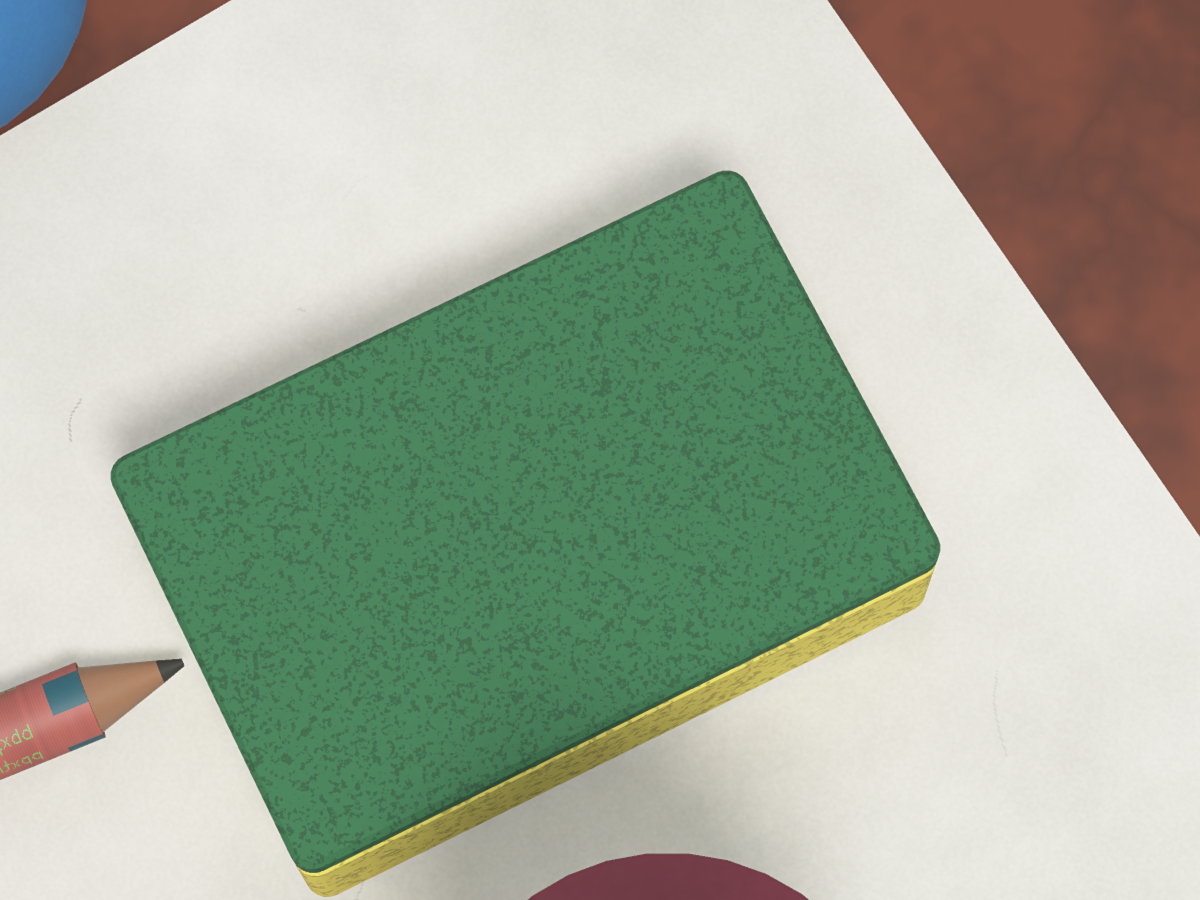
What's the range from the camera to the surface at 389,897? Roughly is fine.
Approx. 24 inches
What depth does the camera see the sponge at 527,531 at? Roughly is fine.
Approx. 23 inches
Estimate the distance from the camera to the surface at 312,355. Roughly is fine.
Approx. 25 inches
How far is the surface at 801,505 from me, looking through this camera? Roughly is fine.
Approx. 23 inches
